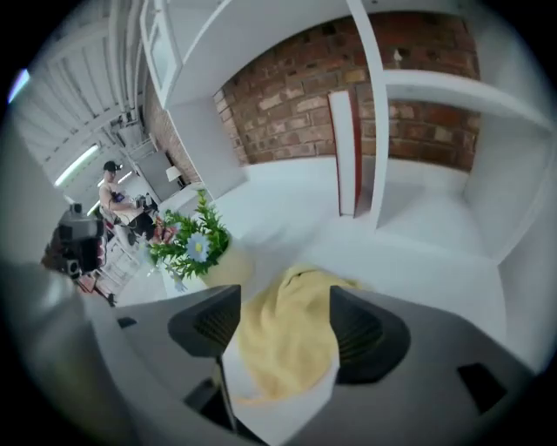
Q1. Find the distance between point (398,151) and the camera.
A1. 12.2 in.

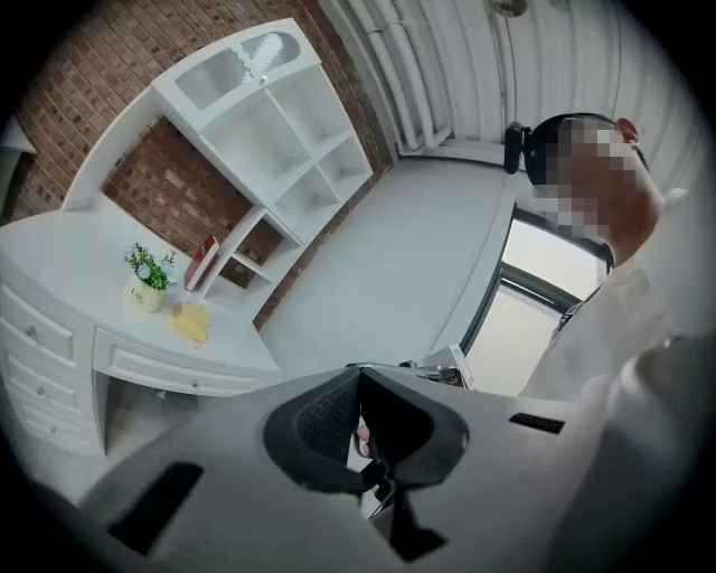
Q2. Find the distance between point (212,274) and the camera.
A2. 24.1 in.

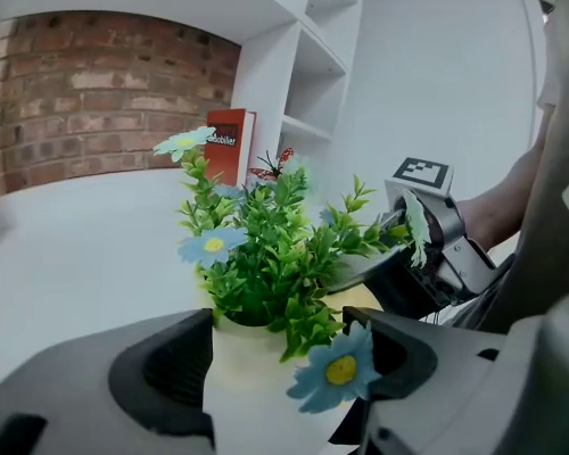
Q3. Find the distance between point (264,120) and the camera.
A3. 15.3 in.

